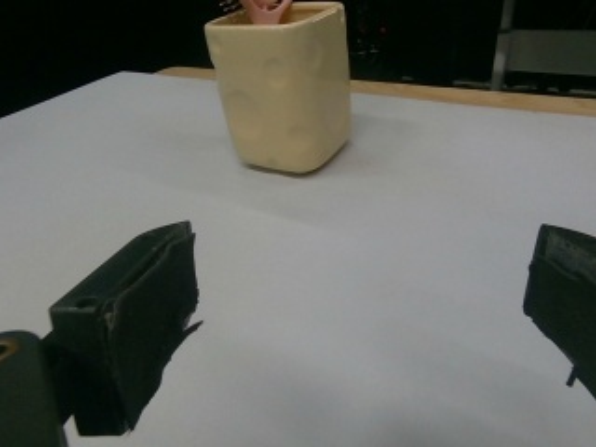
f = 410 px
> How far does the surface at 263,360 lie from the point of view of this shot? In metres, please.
It's 0.188 metres away.
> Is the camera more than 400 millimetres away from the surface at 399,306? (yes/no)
No.
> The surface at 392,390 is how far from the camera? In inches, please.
I'd say 6.6 inches.
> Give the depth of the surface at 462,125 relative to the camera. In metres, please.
0.353 metres from the camera.
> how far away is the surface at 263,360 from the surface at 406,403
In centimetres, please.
~6.6 centimetres
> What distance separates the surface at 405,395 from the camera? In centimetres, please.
Close to 16.4 centimetres.
